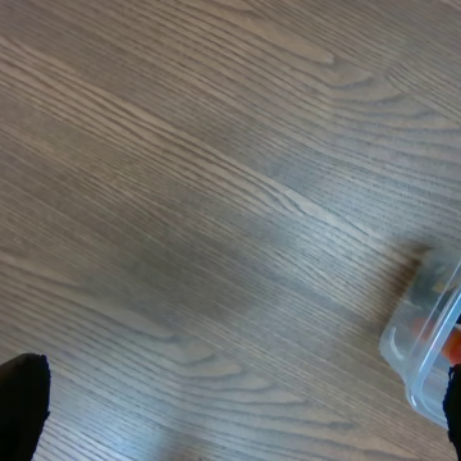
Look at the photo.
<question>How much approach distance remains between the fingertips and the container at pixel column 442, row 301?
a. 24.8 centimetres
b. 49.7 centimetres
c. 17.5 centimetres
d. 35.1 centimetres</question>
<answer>c.</answer>
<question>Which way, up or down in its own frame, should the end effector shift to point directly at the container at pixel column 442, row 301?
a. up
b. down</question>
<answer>b.</answer>
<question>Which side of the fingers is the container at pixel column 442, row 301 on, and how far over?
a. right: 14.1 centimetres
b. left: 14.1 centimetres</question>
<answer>a.</answer>
